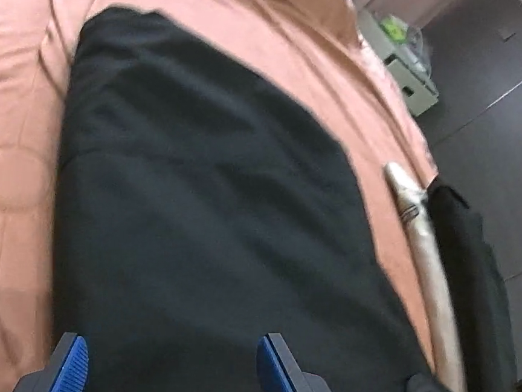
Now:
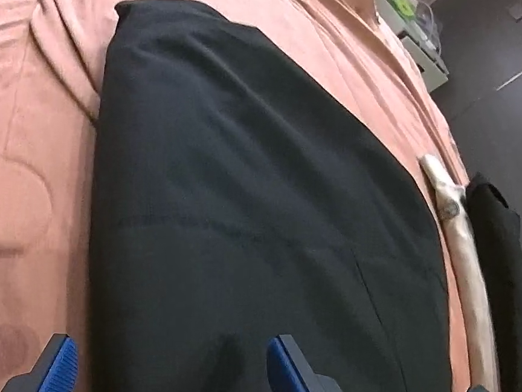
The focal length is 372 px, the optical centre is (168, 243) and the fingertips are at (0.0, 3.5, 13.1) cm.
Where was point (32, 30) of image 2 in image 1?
[41, 55]
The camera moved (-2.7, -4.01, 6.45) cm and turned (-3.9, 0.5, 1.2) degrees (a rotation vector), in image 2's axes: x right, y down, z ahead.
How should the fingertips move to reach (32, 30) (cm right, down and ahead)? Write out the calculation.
Match in image 1: (41, 55)
Lens distortion: too large to triangulate
Estimated depth: about 22.1 cm
Right of the camera: about -9.7 cm
Down from the camera: about -15.2 cm
Offset = (right, down, depth) - fingertips = (-9.7, -15.2, 22.1) - (0.0, 3.5, 13.1) = (-9.7, -18.7, 9.0) cm
Is that point where the fingertips would close? no
